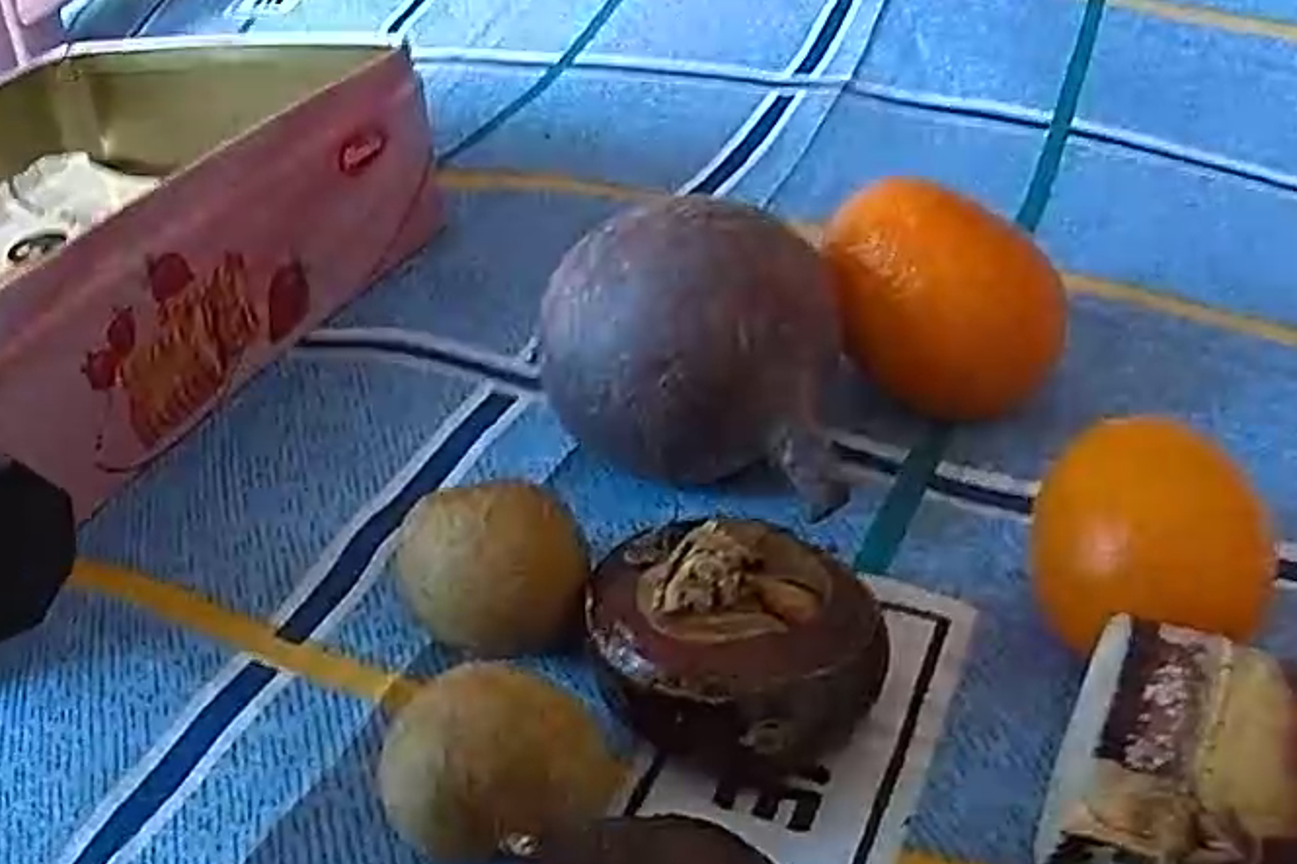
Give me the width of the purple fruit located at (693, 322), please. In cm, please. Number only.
4.6

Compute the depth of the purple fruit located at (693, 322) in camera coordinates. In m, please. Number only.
0.171

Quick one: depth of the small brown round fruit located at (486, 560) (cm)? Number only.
16.0

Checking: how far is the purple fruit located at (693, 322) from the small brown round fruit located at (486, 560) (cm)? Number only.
4.6

